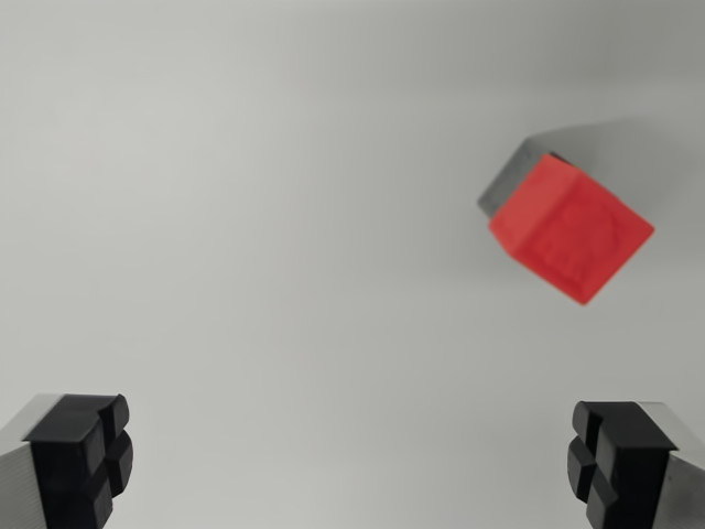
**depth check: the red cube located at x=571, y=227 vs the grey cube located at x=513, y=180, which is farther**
The grey cube.

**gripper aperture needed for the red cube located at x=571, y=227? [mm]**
73 mm.

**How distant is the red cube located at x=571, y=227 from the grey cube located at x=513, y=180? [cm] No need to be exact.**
8 cm.

